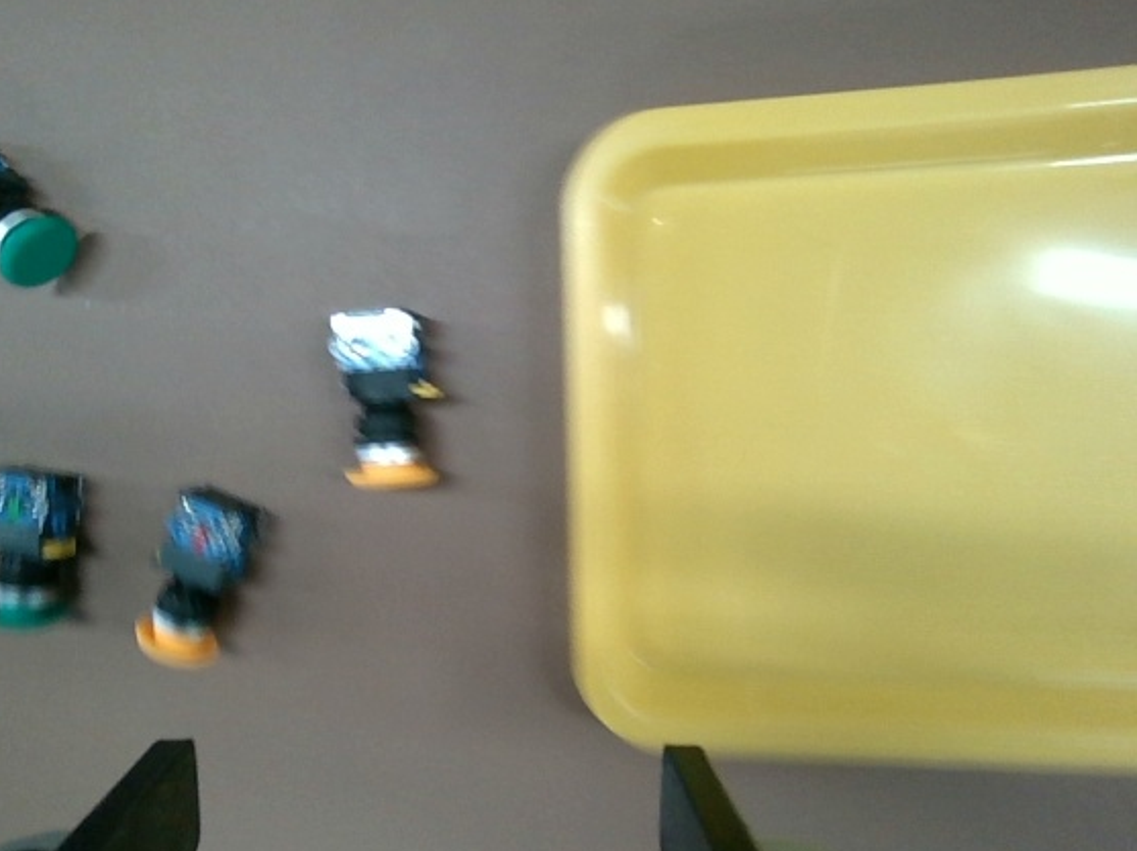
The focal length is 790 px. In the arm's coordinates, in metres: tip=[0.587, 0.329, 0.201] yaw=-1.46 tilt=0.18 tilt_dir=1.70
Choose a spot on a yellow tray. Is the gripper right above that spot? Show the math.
Yellow tray: pixel (854, 307)
Spot straight below the gripper: (540, 549)
Offset right in the image: about 0.133 m
Offset up in the image: about 0.107 m
Image right, in the arm's axes = (cos(yaw), sin(yaw)) = (cos(-1.46), sin(-1.46)) = (0.111, -0.994)
Image up, in the arm's axes = (-sin(yaw), cos(yaw)) = (0.994, 0.111)
Move = offset right * image right + offset up * image up = 0.133 * (0.111, -0.994) + 0.107 * (0.994, 0.111) = (0.121, -0.120) m
Goal = tip + move = (0.587, 0.329) + (0.121, -0.120) = (0.708, 0.209) m
Distance to move = sqrt(0.121^2 + (-0.120)^2) = 0.170 m
Lined up (within 0.02 m)? 0.170 >= 0.02, so no
